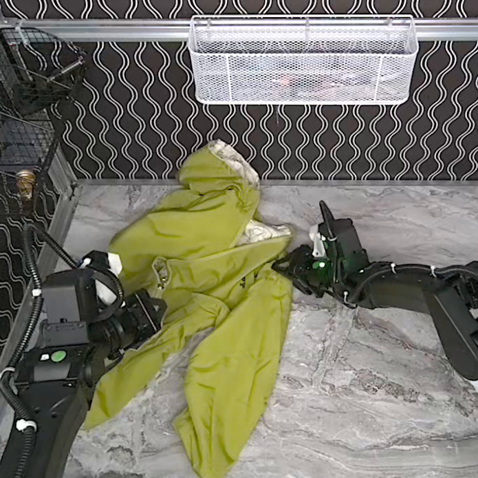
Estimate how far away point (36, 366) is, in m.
0.563
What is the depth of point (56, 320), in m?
0.609
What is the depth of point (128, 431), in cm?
86.4
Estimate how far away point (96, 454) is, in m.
0.841
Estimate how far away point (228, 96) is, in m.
0.922
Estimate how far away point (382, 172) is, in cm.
124.9
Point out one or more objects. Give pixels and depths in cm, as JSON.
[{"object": "white wire mesh basket", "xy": [366, 67], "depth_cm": 96.0}]
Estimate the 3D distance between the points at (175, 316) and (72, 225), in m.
0.367
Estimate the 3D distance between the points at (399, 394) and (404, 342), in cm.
10.5
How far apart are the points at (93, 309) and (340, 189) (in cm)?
71.2
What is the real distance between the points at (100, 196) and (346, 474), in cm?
80.6
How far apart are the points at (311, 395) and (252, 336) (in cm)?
14.7
